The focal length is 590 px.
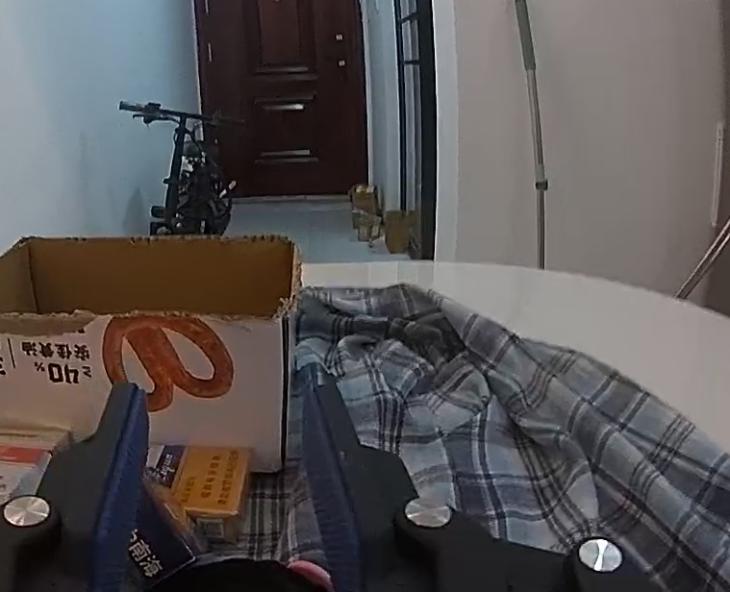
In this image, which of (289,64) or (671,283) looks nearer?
(671,283)

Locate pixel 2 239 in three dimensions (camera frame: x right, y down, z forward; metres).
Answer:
(-0.962, -0.142, 1.365)

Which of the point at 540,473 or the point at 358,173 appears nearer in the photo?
the point at 540,473

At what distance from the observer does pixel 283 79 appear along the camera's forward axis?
13.039 feet

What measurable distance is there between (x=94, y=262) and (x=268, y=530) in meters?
0.238

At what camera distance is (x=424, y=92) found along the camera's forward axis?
2.533 m

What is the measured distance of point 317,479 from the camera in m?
0.103

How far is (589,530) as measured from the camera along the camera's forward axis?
0.247 meters

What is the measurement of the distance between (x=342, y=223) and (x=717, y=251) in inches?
98.13

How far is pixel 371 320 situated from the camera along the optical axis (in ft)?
1.488

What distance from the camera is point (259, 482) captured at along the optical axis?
0.303 m

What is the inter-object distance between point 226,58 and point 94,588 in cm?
428.7

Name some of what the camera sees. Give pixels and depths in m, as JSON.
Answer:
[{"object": "blue packet", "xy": [158, 554], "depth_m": 0.154}]

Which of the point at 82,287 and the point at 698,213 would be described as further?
the point at 698,213

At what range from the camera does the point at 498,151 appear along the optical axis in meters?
1.604

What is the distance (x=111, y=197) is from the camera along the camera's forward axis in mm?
2232

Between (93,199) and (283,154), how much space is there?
2.258 meters

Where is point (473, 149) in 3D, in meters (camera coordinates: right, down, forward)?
(0.314, -0.396, 1.600)
